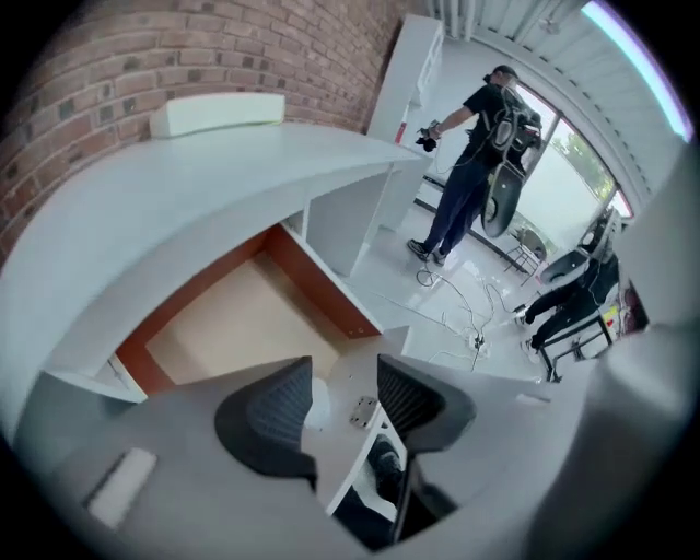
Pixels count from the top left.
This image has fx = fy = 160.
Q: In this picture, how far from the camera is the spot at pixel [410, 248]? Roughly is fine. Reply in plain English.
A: From the viewpoint of this photo, the spot at pixel [410, 248] is 1.47 m away.
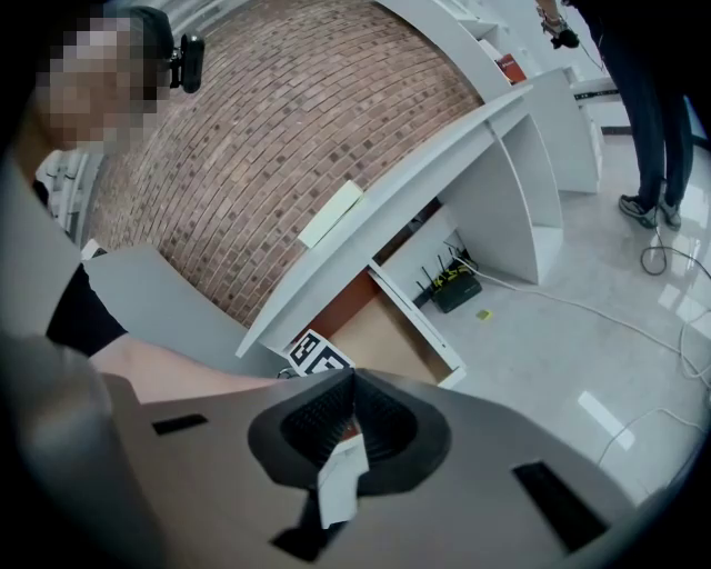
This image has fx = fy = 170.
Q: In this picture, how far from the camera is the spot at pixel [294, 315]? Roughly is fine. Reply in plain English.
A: From the viewpoint of this photo, the spot at pixel [294, 315] is 0.33 m away.
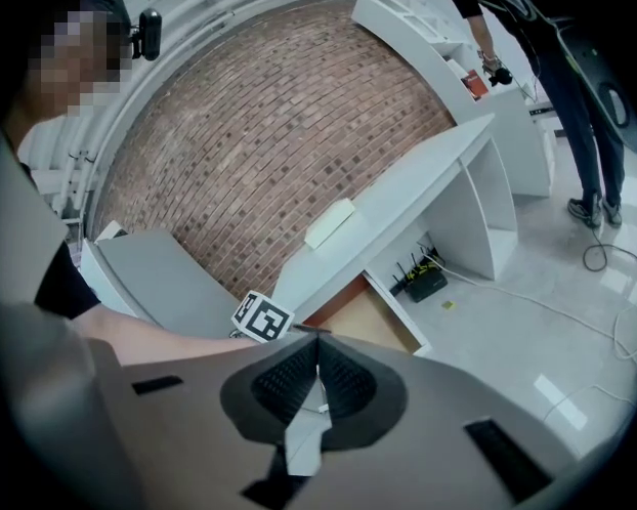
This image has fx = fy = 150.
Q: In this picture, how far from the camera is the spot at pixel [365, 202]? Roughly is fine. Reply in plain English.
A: From the viewpoint of this photo, the spot at pixel [365, 202] is 0.64 m away.
